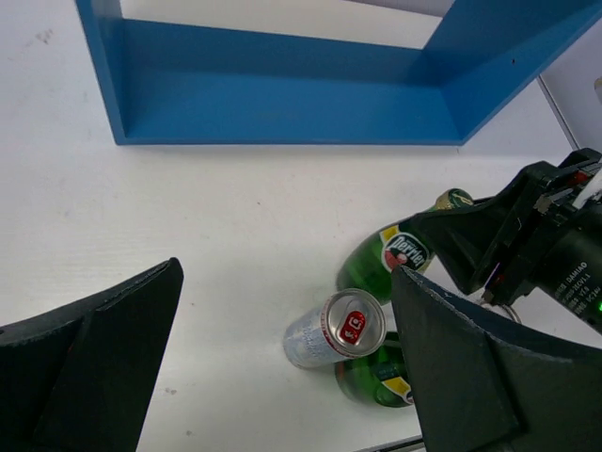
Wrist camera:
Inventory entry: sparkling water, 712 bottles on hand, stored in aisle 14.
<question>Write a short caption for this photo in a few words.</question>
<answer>Robot grippers near drinks on a white table</answer>
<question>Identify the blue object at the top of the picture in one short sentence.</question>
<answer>It is a blue open-fronted shelf or box.</answer>
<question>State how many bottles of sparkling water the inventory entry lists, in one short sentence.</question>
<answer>The entry lists 712 bottles of sparkling water.</answer>
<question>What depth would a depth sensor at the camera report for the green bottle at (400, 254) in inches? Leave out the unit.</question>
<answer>12.7</answer>
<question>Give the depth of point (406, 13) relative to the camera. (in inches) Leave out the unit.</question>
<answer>27.7</answer>
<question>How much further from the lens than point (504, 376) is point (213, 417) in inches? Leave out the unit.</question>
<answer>11.0</answer>
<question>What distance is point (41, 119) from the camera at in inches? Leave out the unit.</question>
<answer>16.5</answer>
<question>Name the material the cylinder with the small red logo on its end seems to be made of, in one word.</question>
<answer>Metal</answer>
